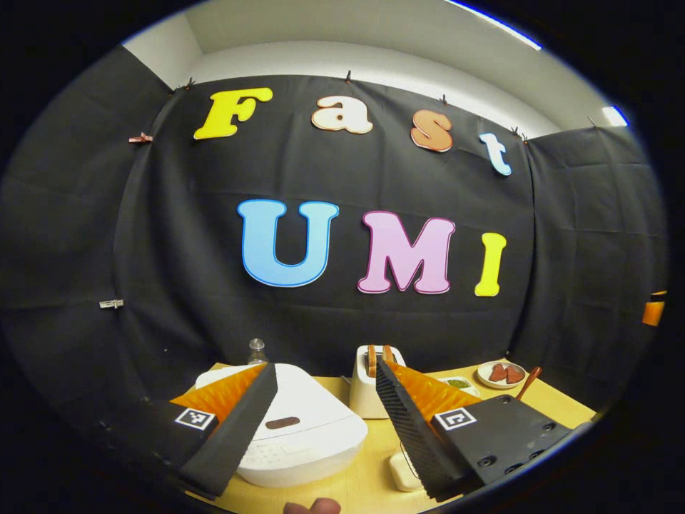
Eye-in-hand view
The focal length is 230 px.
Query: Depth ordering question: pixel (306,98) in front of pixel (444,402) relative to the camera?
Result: Nope
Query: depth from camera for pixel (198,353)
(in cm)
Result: Approximately 62.4 centimeters
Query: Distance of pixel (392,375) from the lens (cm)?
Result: Approximately 12.0 centimeters
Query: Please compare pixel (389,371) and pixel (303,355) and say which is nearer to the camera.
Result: Pixel (389,371)
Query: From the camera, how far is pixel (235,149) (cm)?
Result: Approximately 66.6 centimeters
